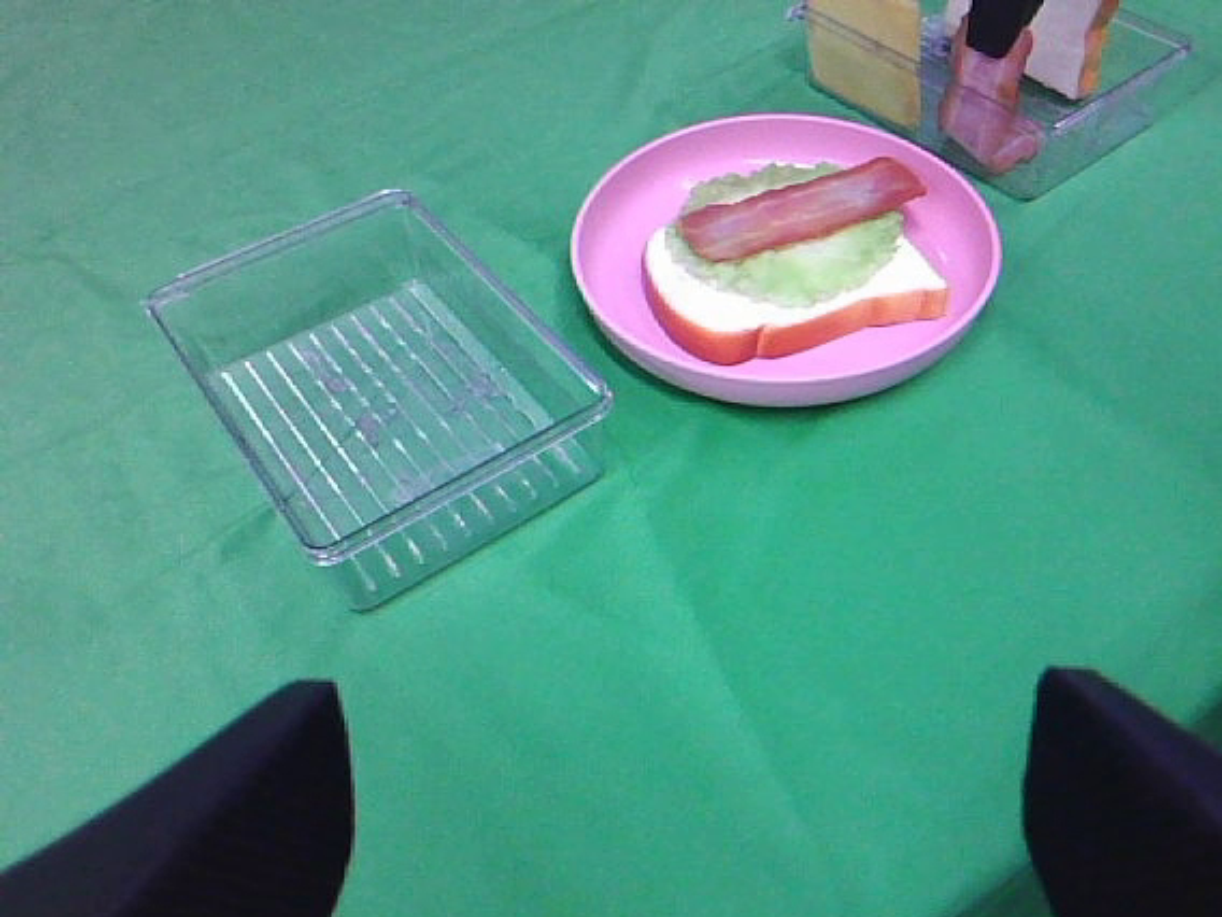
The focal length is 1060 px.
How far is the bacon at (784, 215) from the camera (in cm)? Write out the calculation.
Actual size ≈ 12.6 cm
Opposite edges: (687, 243), (917, 178)
Size in pixels = √((917 - 687)² + (243 - 178)²) = 239 px
Distance = focal length × actual size / size in pixels = 1060 × 12.6 / 239 = 55.9 cm
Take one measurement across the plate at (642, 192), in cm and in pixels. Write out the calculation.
Actual size ≈ 20.8 cm
Opposite edges: (571, 260), (1001, 260)
Size in pixels = 1001 - 571 = 430 px
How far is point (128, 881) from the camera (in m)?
0.078
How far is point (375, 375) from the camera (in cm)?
51.3
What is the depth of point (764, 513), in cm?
45.2
